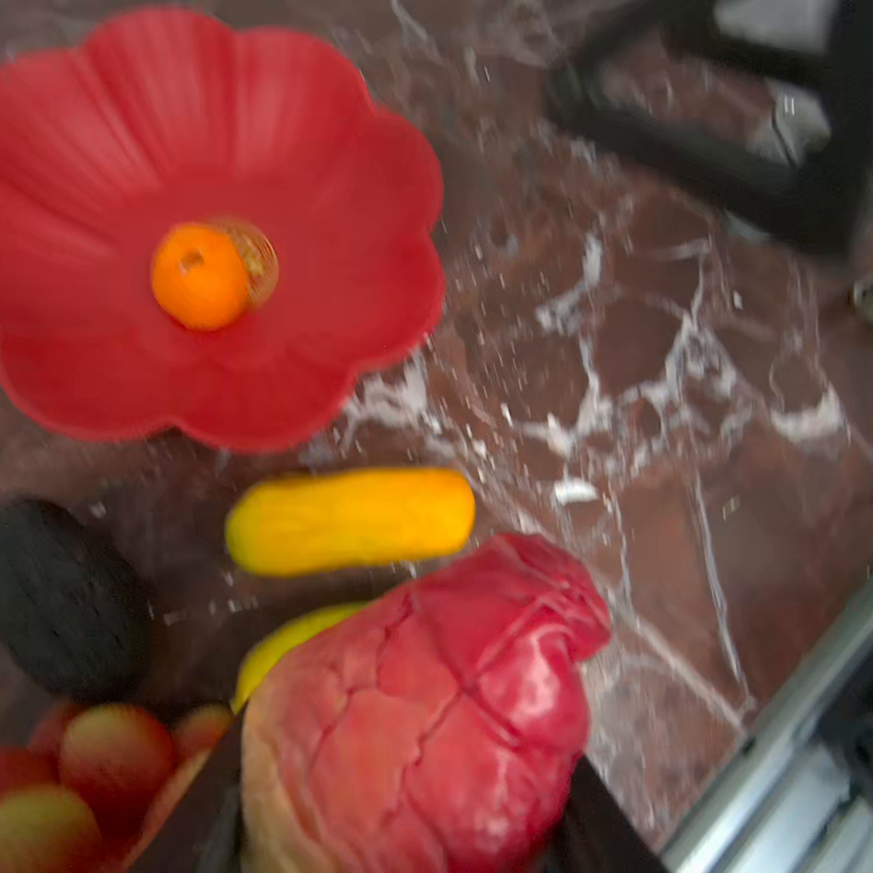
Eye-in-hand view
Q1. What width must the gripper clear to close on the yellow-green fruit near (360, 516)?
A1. 4.2 cm

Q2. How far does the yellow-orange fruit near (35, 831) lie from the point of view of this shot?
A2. 13.8 cm

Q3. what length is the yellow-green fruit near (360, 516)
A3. 11.6 cm

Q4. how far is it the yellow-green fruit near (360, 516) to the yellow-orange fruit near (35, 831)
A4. 14.2 cm

